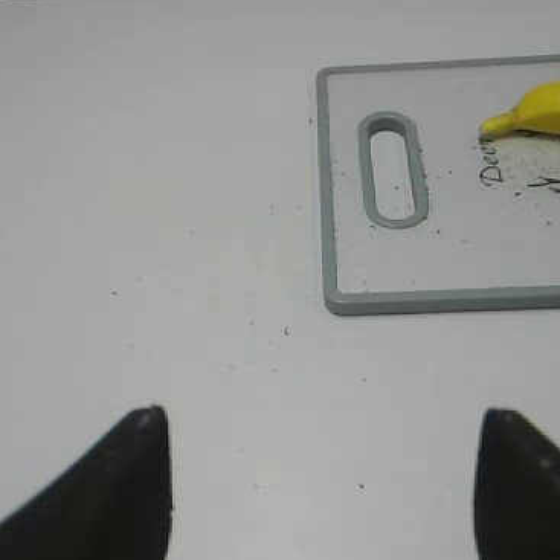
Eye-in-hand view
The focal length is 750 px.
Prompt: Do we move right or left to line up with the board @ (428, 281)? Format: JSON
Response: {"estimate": "right"}

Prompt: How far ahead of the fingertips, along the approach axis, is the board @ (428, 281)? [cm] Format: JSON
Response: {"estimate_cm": 29.6}

